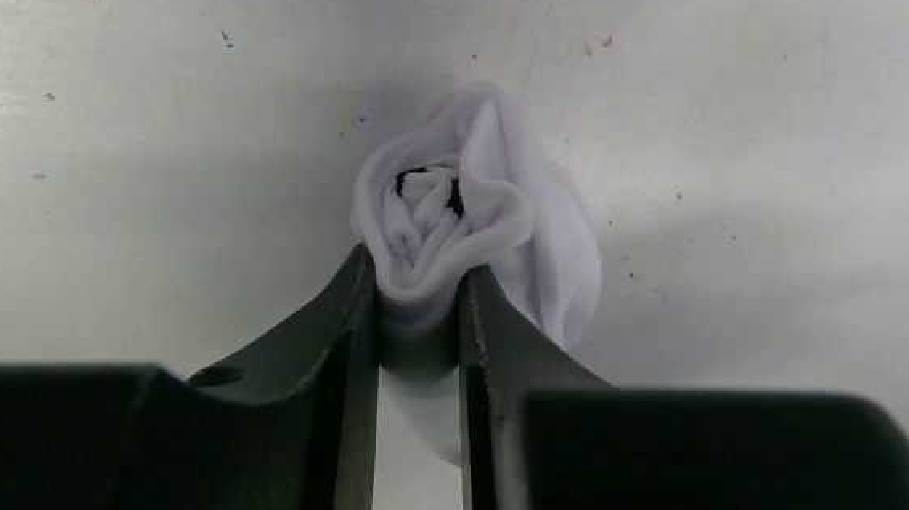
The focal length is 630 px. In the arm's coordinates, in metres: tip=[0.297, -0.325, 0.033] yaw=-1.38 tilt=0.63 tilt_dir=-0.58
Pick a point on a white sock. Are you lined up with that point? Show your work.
White sock: pixel (485, 220)
Spot straight below the gripper: (390, 220)
Gap right in the picture ≈ 0.007 m
Gap up in the picture ≈ 0.017 m
Picture right, in the arm's axes = (cos(yaw), sin(yaw)) = (cos(-1.38), sin(-1.38)) = (0.190, -0.982)
Picture up, in the arm's axes = (-sin(yaw), cos(yaw)) = (0.982, 0.190)
Move = gap right × picture right + gap up × picture up = 0.007 × (0.190, -0.982) + 0.017 × (0.982, 0.190) = (0.018, -0.004) m
Target = tip + move = (0.297, -0.325) + (0.018, -0.004) = (0.315, -0.329) m
Length of the move = √(0.018² + (-0.004)²) = 0.018 m
Lined up (within 0.02 m)? 0.018 < 0.02, so yes
